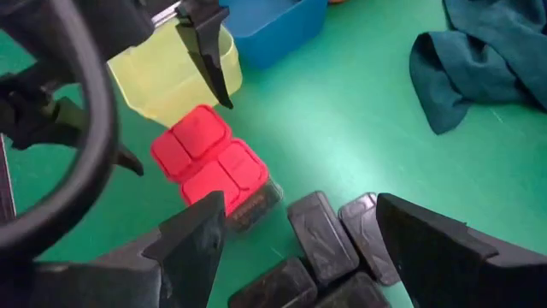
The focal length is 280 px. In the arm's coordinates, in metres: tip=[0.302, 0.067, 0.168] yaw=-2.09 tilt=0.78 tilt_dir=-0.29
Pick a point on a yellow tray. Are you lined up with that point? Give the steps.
Yellow tray: at (177, 91)
Where the gripper would land, going straight down: (318, 232)
Offset right in the image: about -0.137 m
Offset up in the image: about 0.145 m
Image right, in the arm's axes = (cos(yaw), sin(yaw)) = (cos(-2.09), sin(-2.09)) = (-0.496, -0.868)
Image up, in the arm's axes = (-sin(yaw), cos(yaw)) = (0.868, -0.496)
Move = offset right * image right + offset up * image up = -0.137 * (-0.496, -0.868) + 0.145 * (0.868, -0.496) = (0.194, 0.047) m
New position = tip + move = (0.302, 0.067) + (0.194, 0.047) = (0.496, 0.114) m
Distance to move = sqrt(0.194^2 + 0.047^2) = 0.200 m
Lined up (within 0.02 m)? 0.200 >= 0.02, so no
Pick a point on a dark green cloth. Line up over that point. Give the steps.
Dark green cloth: at (479, 62)
Where the gripper would land, going straight down: (318, 232)
Offset right in the image: about 0.159 m
Offset up in the image: about 0.160 m
Image right, in the arm's axes = (cos(yaw), sin(yaw)) = (cos(-2.09), sin(-2.09)) = (-0.496, -0.868)
Image up, in the arm's axes = (-sin(yaw), cos(yaw)) = (0.868, -0.496)
Move = offset right * image right + offset up * image up = 0.159 * (-0.496, -0.868) + 0.160 * (0.868, -0.496) = (0.060, -0.217) m
New position = tip + move = (0.302, 0.067) + (0.060, -0.217) = (0.362, -0.150) m
Distance to move = sqrt(0.060^2 + (-0.217)^2) = 0.225 m
Lined up already (within 0.02 m)? 0.225 >= 0.02, so no
